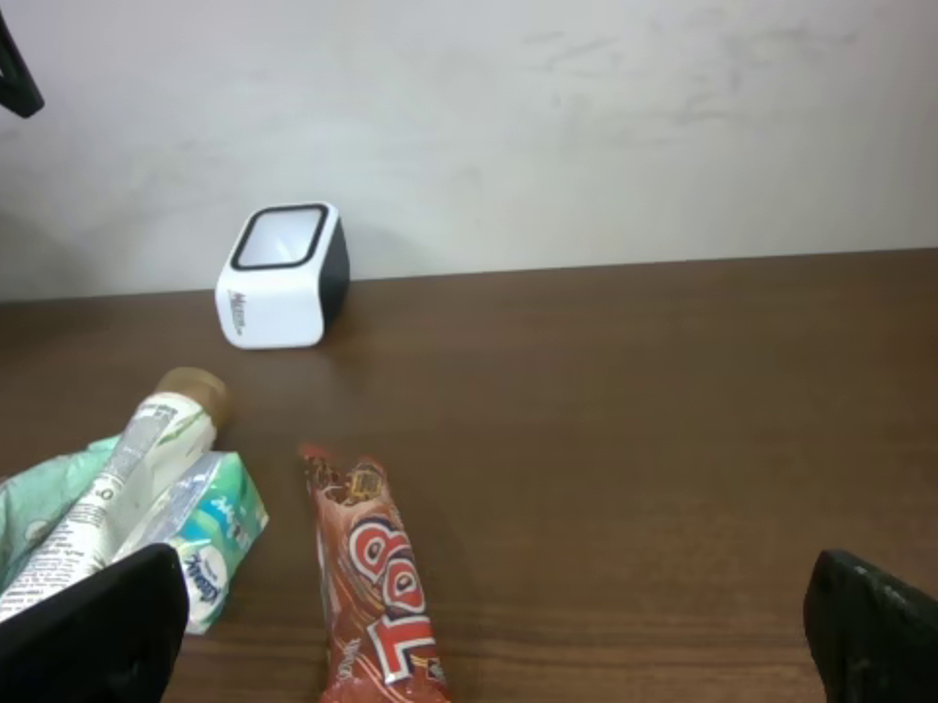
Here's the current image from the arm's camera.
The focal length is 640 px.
Prompt: Must the jaws be moved left so they line up with the bar? (yes/no)
Response: Yes

Prompt: What's the vertical misalignment between the gripper heading and the bar, seen in the wrist cam in inches? Answer in a sentence.
Response: Relative to where the jaws point in the wrist view, the bar is 5.5 inches down.

Prompt: How far does the hand need to go straight ahead to be even with the bar in inches? Answer in a sentence.
Response: To be level with the bar, the gripper must still advance 5.4 inches.

